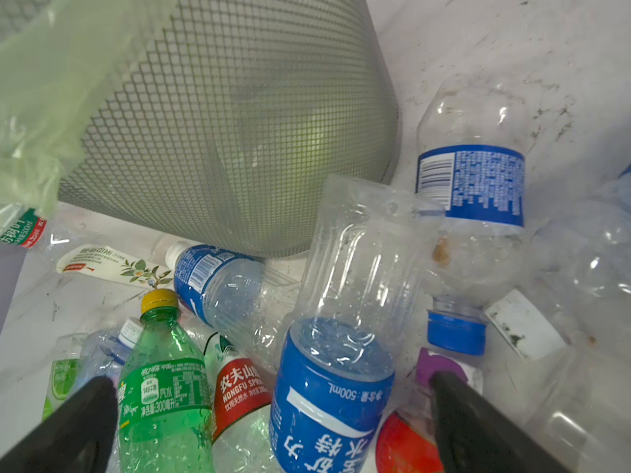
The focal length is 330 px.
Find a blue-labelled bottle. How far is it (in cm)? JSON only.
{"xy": [334, 400], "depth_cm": 17.9}
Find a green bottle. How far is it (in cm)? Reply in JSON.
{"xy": [167, 390], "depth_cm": 22.5}
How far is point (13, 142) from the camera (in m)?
0.089
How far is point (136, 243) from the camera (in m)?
0.334
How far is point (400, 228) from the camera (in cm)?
17.2
